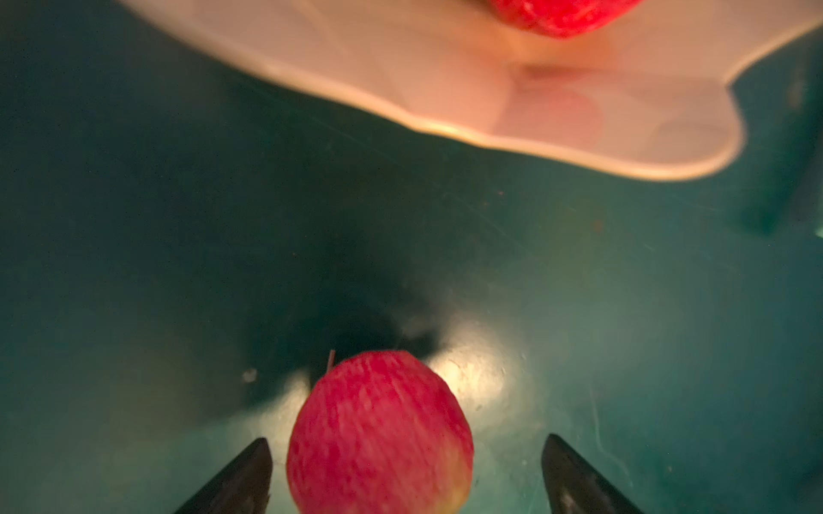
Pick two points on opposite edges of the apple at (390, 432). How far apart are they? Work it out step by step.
Actual span ≈ 5.6 cm
Edges: (292, 432), (470, 432)
Apparent span = 470 − 292 = 178 px
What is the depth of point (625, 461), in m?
0.169
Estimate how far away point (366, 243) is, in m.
0.115
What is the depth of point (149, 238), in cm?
9.7
